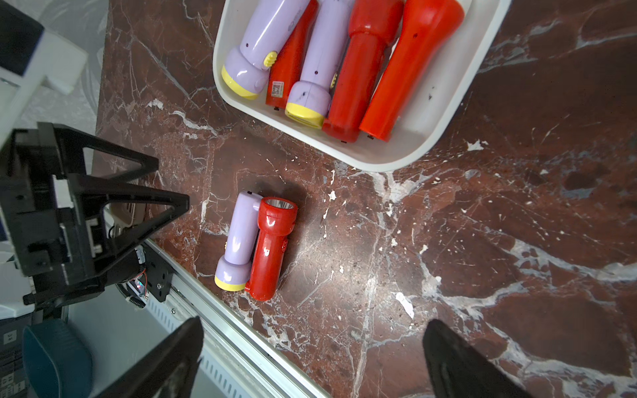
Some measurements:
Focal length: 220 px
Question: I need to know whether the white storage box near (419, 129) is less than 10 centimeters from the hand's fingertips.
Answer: No

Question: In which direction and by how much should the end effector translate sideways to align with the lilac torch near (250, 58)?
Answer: Left 6.3 centimeters

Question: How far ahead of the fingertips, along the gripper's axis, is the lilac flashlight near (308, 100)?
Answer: Roughly 17.5 centimeters

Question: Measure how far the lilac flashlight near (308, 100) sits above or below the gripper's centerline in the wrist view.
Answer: Up 7.1 centimeters

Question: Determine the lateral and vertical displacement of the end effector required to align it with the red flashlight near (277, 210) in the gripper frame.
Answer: Left 3.9 centimeters and down 3.4 centimeters

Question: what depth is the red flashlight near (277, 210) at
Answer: Roughly 25.1 centimeters

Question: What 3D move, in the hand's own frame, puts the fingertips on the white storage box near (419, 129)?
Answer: Right 10.4 centimeters, up 4.8 centimeters and forward 16.3 centimeters

